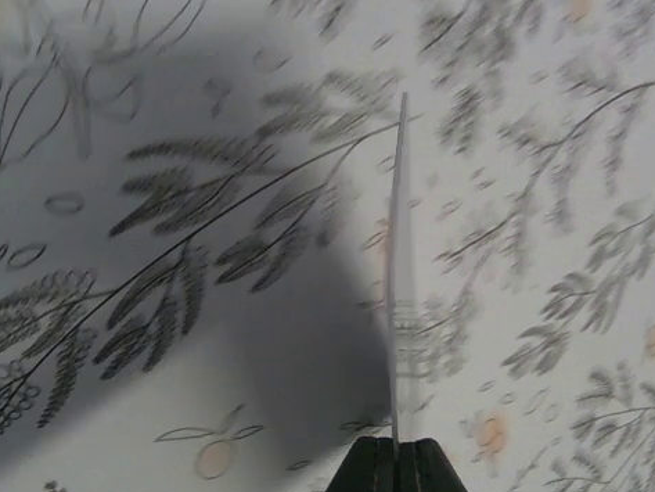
In the depth comparison of the spot at (461, 442) and the spot at (89, 424), the closer one is the spot at (89, 424).
The spot at (519, 103) lies at roughly 165 mm from the camera.
From the viewpoint of this photo, the spot at (341, 482) is 74 mm away.
From the viewpoint of this photo, the spot at (164, 337) is 116 mm away.
